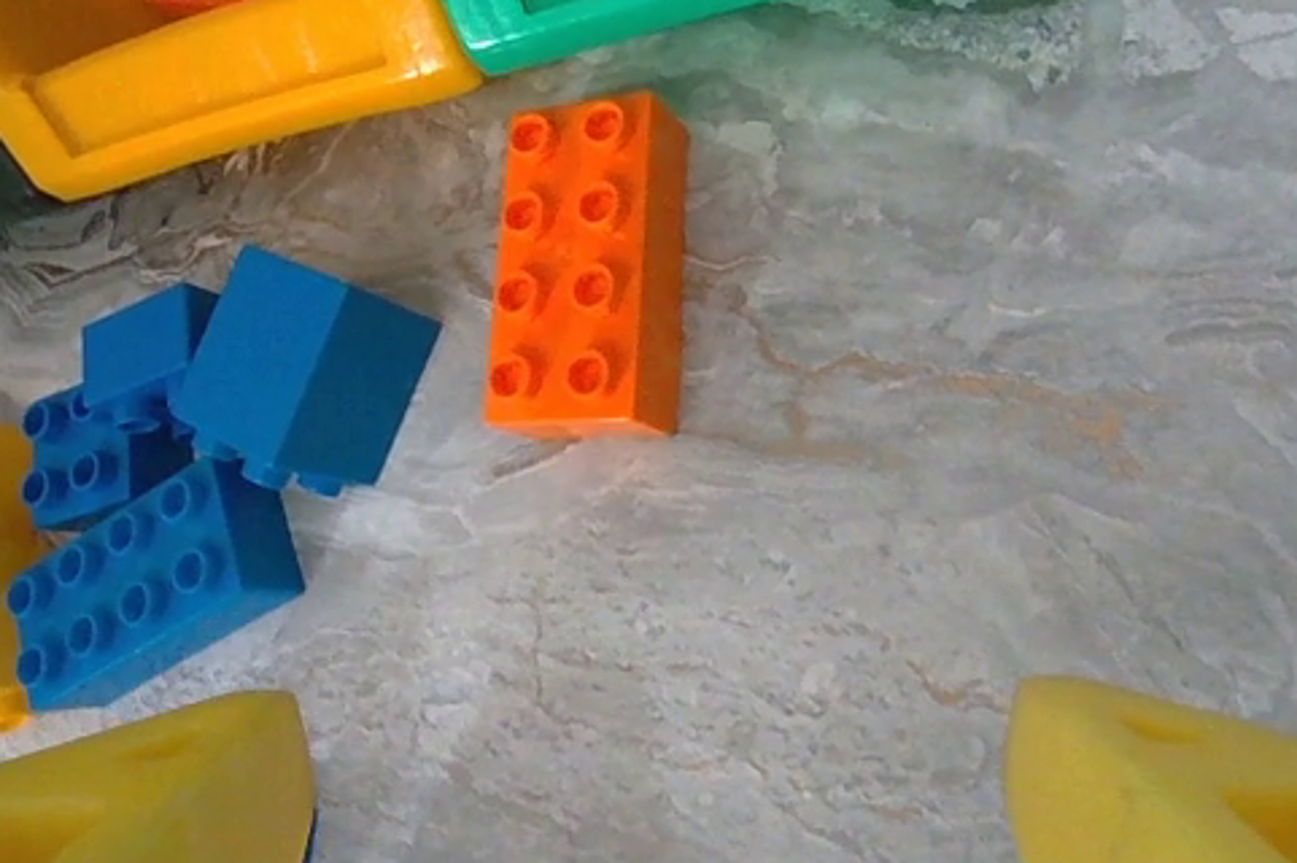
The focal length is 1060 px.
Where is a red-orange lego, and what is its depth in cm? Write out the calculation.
Position in the image: (591, 227)
Edge pixels: (582, 436), (591, 102)
Size in the image = sqrt((591 - 582)^2 + (436 - 102)^2) = 334 px
Actual size: about 6.3 cm
Distance from the camera = focal length * actual size / size in the image = 1060 * 6.3 / 334 = 20.0 cm
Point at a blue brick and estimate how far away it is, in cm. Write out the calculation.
Position in the image: (195, 559)
Edge pixels: (20, 658), (283, 508)
Size in the image = sqrt((283 - 20)^2 + (658 - 508)^2) = 303 px
Actual size: about 6.6 cm
Distance from the camera = focal length * actual size / size in the image = 1060 * 6.6 / 303 = 23.1 cm
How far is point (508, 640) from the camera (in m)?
0.206
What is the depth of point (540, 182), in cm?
20.5
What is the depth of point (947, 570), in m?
0.175
